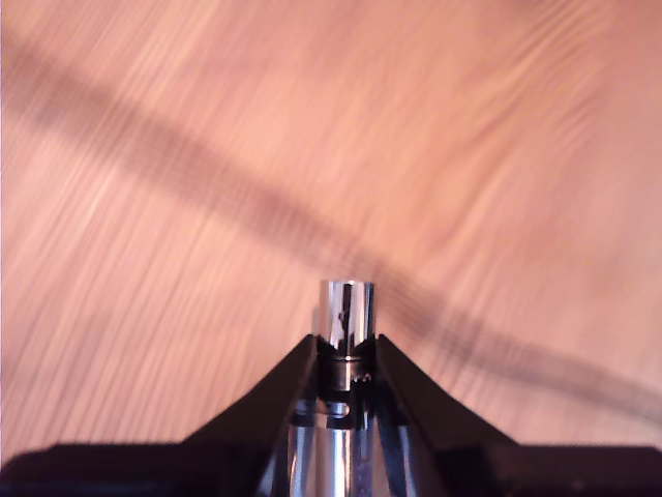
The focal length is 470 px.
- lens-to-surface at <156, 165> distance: 6 inches
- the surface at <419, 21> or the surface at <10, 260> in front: the surface at <10, 260>
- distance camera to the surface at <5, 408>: 5 inches
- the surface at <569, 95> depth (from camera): 9 inches
